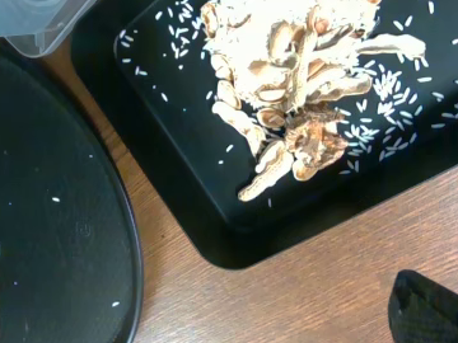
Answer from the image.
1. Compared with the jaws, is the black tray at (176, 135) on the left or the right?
Left
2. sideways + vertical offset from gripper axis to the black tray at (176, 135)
Left: 12 millimeters, down: 48 millimeters
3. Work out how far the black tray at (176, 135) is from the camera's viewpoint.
Approximately 294 millimeters
